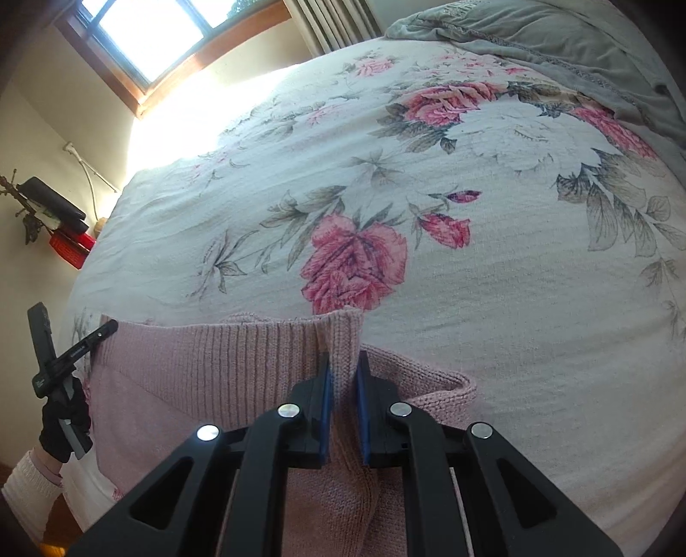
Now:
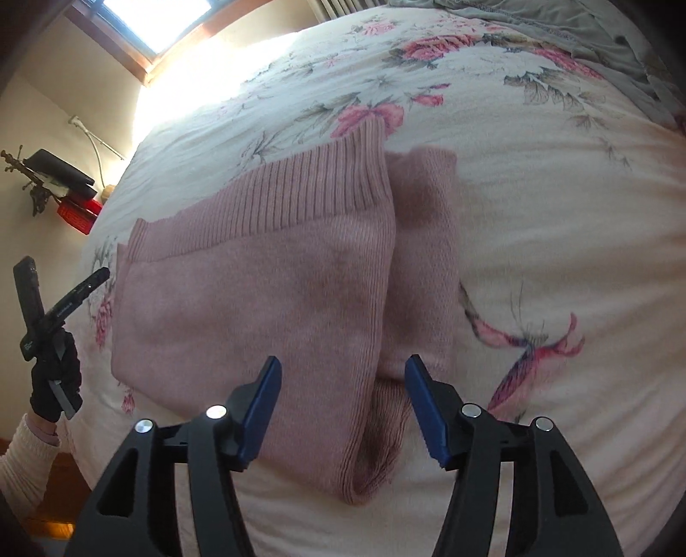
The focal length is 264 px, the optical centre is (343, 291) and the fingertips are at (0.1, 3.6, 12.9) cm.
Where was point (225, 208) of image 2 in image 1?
[179, 362]
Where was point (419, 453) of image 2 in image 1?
out of view
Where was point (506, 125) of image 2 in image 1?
[562, 301]
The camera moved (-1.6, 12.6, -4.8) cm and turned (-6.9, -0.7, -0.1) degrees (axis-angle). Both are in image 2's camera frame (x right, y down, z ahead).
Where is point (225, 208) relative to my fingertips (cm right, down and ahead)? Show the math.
In image 1: (179, 362)
Lens distortion: too large to triangulate
Estimated depth ≈ 24.6 cm
Right of the camera ≈ -12.3 cm
Down from the camera ≈ -8.7 cm
From the fingertips = (right, down, depth) - fingertips = (-12.3, -8.7, 24.6) - (0.1, 3.6, 12.9) = (-12.4, -12.3, 11.7) cm
Between the fingers? no
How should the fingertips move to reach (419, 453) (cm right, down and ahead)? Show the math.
In image 1: out of view, so can't triangulate
Estimated depth ≈ 14.2 cm
Right of the camera ≈ 4.9 cm
Down from the camera ≈ 10.5 cm
From the fingertips = (right, down, depth) - fingertips = (4.9, 10.5, 14.2) - (0.1, 3.6, 12.9) = (4.8, 6.9, 1.3) cm
Between the fingers? no
